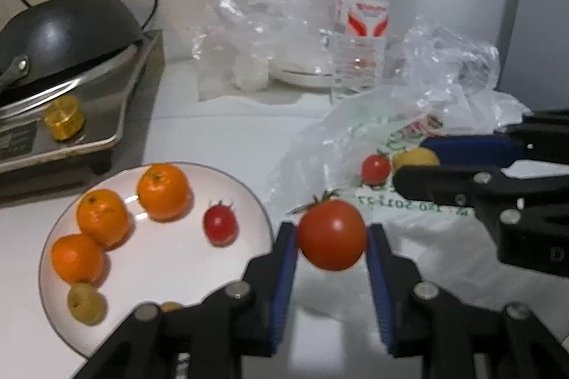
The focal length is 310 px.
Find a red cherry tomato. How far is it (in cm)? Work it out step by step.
Pixel: (219, 223)
Opposite edges: (212, 205), (228, 245)
Size in pixels = √((228 − 212)² + (245 − 205)²) = 43 px
Actual size ≈ 2.9 cm
Distance from the camera = focal length × actual size ÷ size in pixels = 310 × 2.9 ÷ 43 = 20.9 cm
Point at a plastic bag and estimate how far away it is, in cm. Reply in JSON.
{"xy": [255, 20], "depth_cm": 33.2}
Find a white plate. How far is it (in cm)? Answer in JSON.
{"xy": [166, 261], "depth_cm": 18.5}
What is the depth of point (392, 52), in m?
0.372
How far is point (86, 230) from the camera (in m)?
0.160
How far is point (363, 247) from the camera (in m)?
0.112
